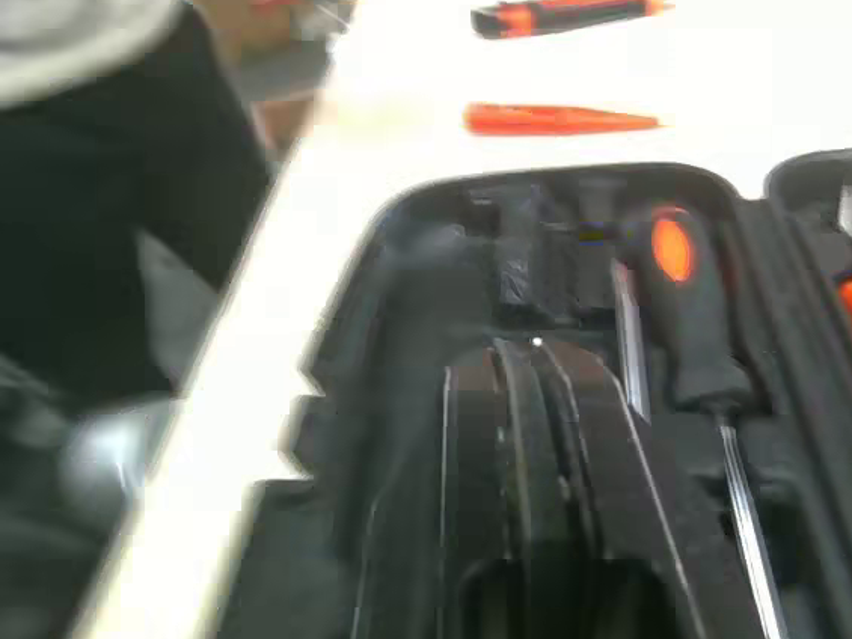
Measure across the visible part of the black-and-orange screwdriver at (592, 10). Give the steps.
Real size ~ 16.0 cm
Endpoints: (473, 24), (672, 2)
Size in the image = sqrt((672 - 473)**2 + (24 - 2)**2) = 200 px
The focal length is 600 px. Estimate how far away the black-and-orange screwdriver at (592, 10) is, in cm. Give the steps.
Depth = focal length * real size / size in the image = 600 * 16.0 / 200 = 48.0 cm
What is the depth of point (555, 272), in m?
0.215
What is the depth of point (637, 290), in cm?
20.1
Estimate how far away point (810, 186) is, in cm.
23.6
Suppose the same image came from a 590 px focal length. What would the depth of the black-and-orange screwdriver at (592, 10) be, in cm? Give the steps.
Depth = focal length * real size / size in the image = 590 * 16.0 / 200 = 47.2 cm
